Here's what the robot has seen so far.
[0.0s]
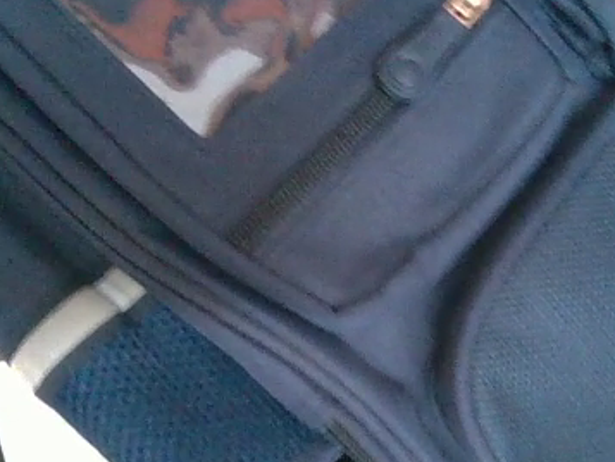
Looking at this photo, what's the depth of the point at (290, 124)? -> 18.9 cm
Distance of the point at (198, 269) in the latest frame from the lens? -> 17.8 cm
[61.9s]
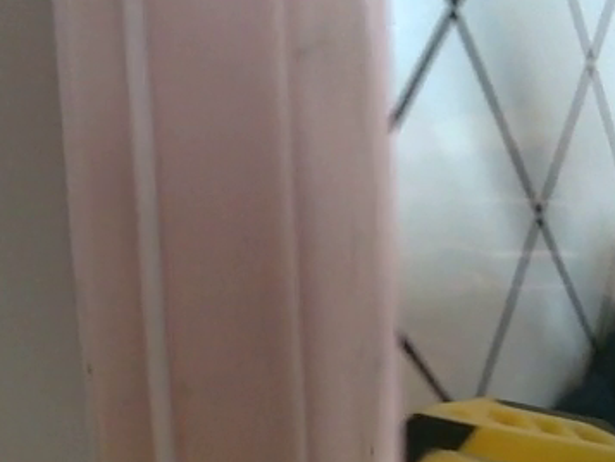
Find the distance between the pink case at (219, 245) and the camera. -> 7.4 cm
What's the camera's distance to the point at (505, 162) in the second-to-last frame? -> 19.6 cm
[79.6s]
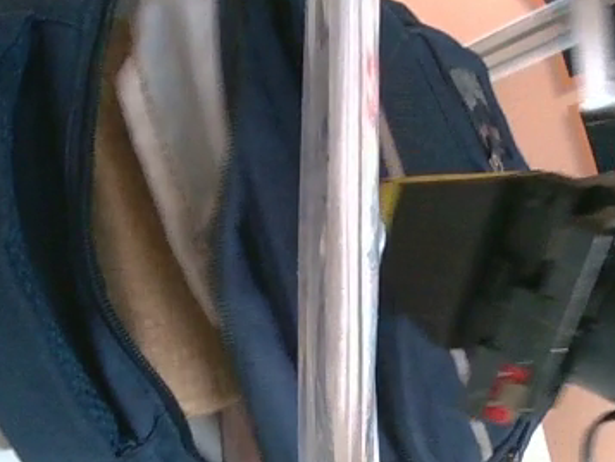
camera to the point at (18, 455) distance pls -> 22.8 cm
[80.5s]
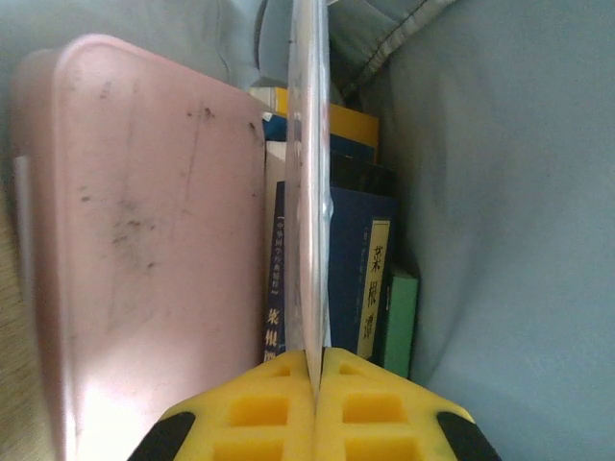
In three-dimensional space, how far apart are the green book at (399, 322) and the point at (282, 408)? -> 17.5 cm
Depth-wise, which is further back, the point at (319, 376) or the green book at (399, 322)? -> the green book at (399, 322)
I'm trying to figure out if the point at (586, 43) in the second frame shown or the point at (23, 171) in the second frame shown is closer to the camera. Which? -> the point at (23, 171) in the second frame shown
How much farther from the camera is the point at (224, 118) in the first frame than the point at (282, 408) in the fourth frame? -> 11.7 cm
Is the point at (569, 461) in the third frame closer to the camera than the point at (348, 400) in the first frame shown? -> no
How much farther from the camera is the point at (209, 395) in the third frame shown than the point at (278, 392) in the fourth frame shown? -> 18.1 cm
